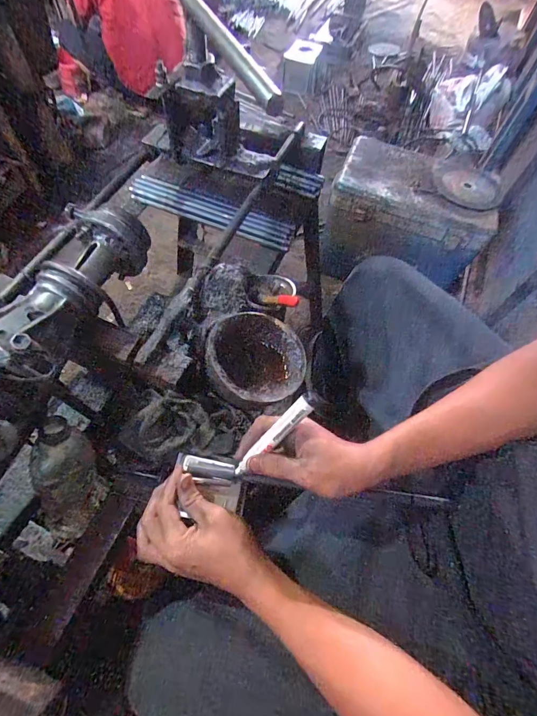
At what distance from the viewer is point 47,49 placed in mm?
1448

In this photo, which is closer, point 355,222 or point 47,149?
point 355,222

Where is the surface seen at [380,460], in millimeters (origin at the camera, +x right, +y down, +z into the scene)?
(110, 103, 365)

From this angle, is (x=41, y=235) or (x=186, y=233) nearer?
(x=186, y=233)

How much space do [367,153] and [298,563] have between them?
1.22 meters

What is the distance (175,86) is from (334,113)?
6.111ft

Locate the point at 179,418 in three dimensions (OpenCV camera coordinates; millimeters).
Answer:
(-110, 73, 432)

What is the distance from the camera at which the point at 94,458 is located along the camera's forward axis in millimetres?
416

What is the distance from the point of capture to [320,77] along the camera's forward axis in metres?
2.19

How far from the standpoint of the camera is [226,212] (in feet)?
2.07

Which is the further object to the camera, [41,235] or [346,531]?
[41,235]

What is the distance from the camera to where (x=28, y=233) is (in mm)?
1350

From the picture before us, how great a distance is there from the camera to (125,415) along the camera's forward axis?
1.398ft

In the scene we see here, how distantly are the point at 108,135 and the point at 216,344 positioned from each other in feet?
6.35

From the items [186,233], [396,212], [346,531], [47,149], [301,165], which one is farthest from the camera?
[47,149]

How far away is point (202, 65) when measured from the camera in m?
0.47

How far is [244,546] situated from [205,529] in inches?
1.61

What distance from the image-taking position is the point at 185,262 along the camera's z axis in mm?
1071

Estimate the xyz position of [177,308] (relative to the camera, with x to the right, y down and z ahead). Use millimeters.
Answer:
(-115, -61, 444)

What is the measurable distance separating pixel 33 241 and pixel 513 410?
1.65 m

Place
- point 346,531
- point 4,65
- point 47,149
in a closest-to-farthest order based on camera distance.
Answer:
1. point 346,531
2. point 4,65
3. point 47,149

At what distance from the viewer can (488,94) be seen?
5.690 feet

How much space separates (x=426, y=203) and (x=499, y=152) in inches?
21.81
